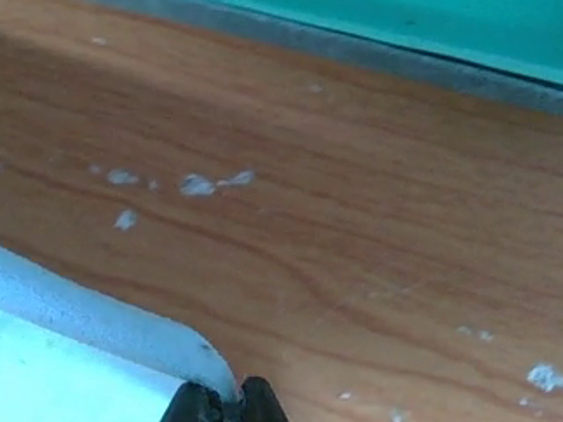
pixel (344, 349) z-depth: 14 cm
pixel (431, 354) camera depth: 15 cm
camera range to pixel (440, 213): 15 cm
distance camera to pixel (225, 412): 8 cm
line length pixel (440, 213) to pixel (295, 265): 3 cm
